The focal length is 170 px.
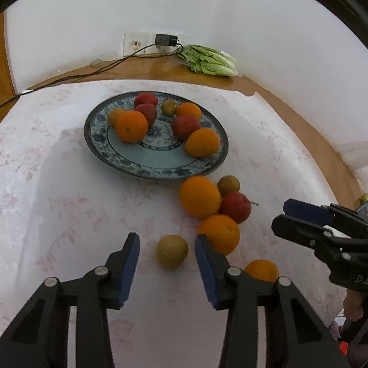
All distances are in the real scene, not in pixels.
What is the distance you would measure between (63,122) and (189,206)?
0.21 meters

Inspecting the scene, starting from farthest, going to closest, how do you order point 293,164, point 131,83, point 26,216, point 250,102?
point 250,102, point 131,83, point 293,164, point 26,216

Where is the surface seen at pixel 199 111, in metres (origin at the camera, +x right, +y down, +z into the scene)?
(0.022, -0.097, 0.217)

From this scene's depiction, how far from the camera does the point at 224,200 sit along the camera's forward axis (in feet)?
0.50

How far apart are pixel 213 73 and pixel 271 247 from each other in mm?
488

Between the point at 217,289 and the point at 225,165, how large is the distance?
0.539 ft

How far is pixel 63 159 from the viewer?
154 millimetres

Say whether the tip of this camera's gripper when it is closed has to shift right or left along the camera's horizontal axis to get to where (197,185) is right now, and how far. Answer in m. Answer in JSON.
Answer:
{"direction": "right", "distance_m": 0.025}

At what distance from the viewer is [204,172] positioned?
16.8cm

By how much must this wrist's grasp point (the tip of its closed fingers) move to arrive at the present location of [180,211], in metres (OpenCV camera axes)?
(0.011, -0.016, 0.031)

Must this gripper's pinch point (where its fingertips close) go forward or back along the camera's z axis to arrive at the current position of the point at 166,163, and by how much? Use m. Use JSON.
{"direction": "forward", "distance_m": 0.054}

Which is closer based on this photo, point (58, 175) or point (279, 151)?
point (58, 175)

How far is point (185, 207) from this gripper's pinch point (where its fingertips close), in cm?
3.2

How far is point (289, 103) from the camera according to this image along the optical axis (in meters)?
0.55

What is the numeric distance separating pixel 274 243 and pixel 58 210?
22.0 cm

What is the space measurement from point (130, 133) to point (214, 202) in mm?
109

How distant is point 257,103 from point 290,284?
0.43 m

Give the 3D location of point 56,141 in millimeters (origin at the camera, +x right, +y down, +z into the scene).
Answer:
(-154, -54, 166)

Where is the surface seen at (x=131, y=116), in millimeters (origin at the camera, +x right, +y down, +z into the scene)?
(-54, -72, 167)

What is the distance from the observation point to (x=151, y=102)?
0.21 metres

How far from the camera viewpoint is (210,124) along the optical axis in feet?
0.77

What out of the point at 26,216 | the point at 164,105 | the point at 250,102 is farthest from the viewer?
the point at 250,102

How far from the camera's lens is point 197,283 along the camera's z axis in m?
0.12

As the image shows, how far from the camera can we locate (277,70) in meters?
0.50

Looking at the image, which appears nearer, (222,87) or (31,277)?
(31,277)

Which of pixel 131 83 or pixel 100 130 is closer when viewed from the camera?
pixel 100 130

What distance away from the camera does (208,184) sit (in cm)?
14.6
